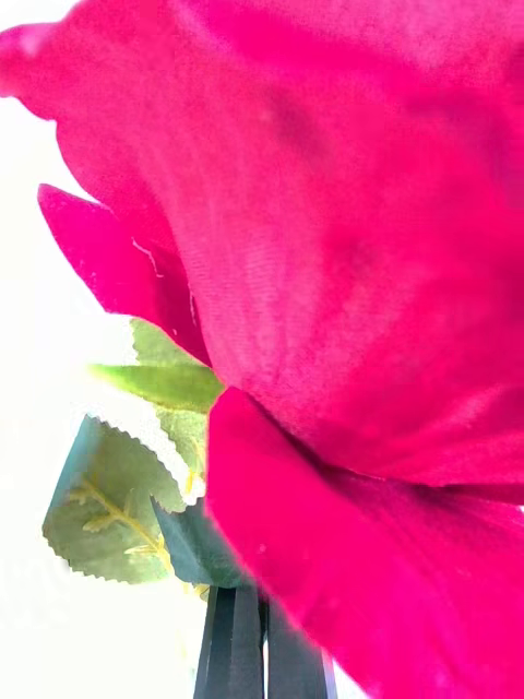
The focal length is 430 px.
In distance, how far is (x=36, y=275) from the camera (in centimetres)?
15.5

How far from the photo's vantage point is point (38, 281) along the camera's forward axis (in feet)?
0.510

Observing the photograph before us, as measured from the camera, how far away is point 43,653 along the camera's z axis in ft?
0.525

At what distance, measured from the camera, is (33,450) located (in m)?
0.157

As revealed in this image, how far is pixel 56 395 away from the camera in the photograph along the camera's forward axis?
156 mm

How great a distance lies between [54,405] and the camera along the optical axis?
0.156 m

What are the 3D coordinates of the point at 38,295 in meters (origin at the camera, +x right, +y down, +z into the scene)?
(-0.079, -0.020, 0.156)

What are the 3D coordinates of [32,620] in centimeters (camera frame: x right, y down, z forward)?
(-8.4, 10.1, 15.9)

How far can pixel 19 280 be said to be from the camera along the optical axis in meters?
0.155

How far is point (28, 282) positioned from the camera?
6.12 inches

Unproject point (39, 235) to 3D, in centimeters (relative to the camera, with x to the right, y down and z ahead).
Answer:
(-7.9, -4.2, 15.5)

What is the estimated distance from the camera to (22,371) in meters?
0.156
